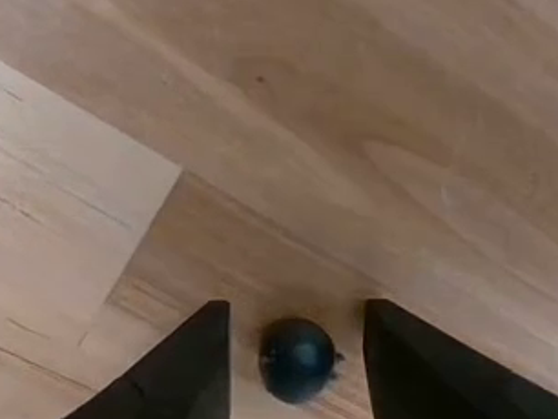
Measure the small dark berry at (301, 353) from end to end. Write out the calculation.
Physical size ≈ 1.6 cm
Endpoints: (301, 319), (301, 403)
Apparent size = 403 − 319 = 84 px
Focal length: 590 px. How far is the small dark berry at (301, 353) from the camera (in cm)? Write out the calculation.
Depth = focal length × physical size ÷ apparent size = 590 × 1.6 ÷ 84 = 11.2 cm
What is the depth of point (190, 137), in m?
0.101
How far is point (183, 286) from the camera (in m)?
0.113
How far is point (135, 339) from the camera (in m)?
0.118
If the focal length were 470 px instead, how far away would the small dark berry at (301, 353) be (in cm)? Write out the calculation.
Depth = focal length × physical size ÷ apparent size = 470 × 1.6 ÷ 84 = 9.0 cm
